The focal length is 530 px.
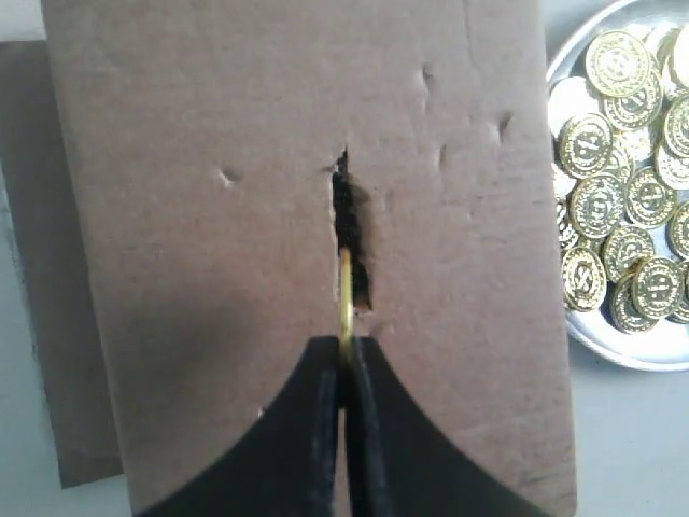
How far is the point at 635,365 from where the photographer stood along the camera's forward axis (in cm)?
27.9

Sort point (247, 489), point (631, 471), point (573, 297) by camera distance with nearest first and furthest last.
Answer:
point (247, 489)
point (573, 297)
point (631, 471)

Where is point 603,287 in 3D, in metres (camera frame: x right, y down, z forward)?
(0.136, 0.027, 0.279)

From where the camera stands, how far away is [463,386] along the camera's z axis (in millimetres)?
158

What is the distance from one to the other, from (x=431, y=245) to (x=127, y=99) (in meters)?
0.09

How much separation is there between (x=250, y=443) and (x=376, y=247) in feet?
0.27

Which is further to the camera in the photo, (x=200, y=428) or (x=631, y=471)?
(x=631, y=471)

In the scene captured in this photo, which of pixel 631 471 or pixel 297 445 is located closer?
pixel 297 445

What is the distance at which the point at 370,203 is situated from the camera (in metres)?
0.15

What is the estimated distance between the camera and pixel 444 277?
0.15 meters

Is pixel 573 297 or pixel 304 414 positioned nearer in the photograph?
pixel 304 414

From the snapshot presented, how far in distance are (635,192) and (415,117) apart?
192 mm

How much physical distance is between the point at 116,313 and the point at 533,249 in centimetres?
11.7

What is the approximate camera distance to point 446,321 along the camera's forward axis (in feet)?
0.51

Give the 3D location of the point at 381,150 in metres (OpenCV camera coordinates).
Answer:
(0.011, -0.023, 0.145)

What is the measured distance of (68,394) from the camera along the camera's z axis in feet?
0.75

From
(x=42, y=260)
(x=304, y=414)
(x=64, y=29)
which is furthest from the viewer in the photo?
(x=42, y=260)

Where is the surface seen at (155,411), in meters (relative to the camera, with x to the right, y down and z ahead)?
(-0.049, 0.046, 0.139)

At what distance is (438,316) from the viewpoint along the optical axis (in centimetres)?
15.4

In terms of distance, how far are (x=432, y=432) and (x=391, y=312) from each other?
0.07 meters

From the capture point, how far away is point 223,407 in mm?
142

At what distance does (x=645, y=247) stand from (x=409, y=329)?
198 millimetres

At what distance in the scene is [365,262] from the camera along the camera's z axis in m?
0.15
